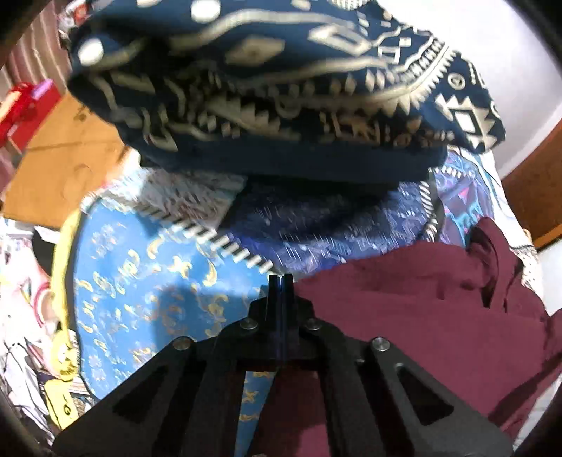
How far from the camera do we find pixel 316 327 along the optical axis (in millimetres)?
75

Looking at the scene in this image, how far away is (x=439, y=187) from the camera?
214 millimetres

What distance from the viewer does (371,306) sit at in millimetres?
135

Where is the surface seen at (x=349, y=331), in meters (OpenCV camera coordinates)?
(0.045, 0.069, 0.125)

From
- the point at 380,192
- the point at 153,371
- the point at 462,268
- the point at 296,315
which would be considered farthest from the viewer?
the point at 380,192

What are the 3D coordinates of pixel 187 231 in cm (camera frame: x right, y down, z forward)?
(-6.6, 0.3, 14.1)

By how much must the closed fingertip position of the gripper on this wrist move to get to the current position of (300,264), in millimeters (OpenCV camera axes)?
(15, -5, 37)

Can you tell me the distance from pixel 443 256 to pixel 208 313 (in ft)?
0.643

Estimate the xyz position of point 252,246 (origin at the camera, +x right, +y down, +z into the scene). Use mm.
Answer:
(-22, 14, 160)

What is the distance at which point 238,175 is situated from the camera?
180mm

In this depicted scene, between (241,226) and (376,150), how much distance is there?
0.355 ft

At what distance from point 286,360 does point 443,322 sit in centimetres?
15.2

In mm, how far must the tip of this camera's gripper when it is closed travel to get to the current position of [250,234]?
49

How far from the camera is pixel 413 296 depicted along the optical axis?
0.457 ft

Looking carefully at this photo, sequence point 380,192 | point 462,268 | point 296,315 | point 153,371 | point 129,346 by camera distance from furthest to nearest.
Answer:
point 380,192 > point 462,268 > point 129,346 > point 296,315 > point 153,371

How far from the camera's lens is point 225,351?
0.203ft

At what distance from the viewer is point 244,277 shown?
5.92 inches

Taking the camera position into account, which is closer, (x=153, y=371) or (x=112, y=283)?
(x=153, y=371)

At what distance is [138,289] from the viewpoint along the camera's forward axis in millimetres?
118

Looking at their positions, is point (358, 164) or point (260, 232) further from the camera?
point (260, 232)

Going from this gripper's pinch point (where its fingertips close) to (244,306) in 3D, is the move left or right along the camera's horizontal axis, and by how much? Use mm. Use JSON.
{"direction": "left", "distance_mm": 26}

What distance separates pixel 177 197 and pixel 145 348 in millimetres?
119

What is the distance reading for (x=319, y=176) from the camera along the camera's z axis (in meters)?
0.128

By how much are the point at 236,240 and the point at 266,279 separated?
36mm

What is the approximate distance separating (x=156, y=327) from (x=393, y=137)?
18.5 cm

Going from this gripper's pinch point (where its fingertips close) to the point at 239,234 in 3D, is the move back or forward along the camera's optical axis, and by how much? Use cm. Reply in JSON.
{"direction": "forward", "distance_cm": 2.8}

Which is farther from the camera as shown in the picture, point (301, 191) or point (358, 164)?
point (301, 191)
